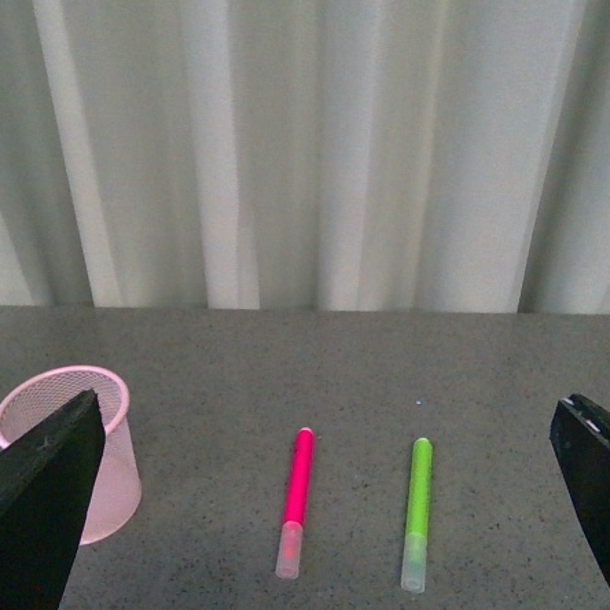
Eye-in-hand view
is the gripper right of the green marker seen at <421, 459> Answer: no
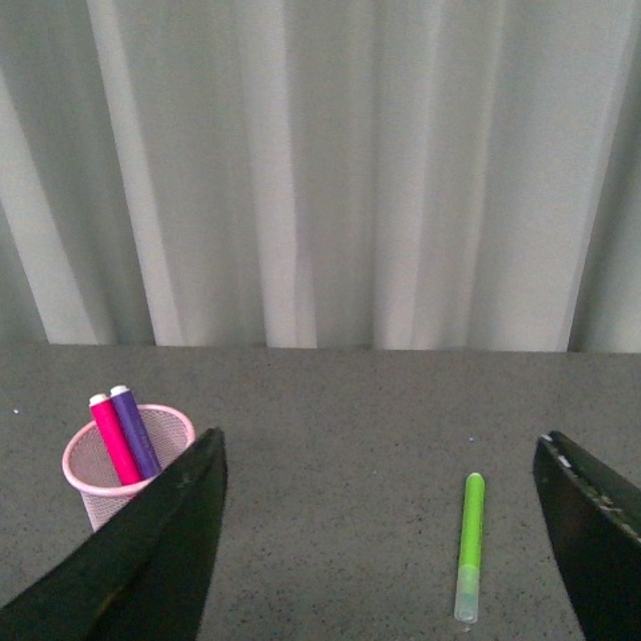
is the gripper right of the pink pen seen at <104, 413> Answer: yes
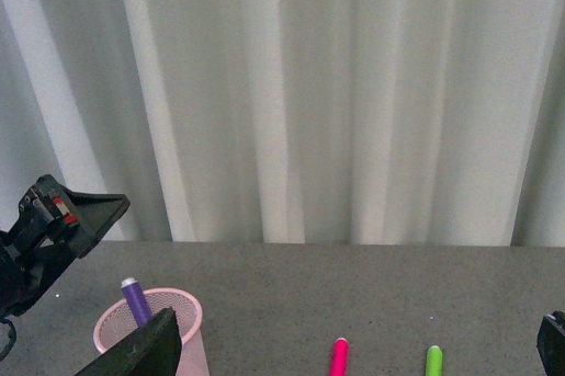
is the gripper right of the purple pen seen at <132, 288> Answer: yes
